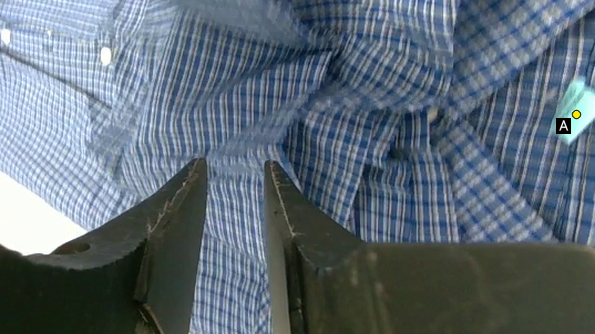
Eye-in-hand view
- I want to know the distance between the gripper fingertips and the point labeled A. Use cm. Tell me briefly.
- From the end effector fingertips to the point labeled A it is 13.2 centimeters.
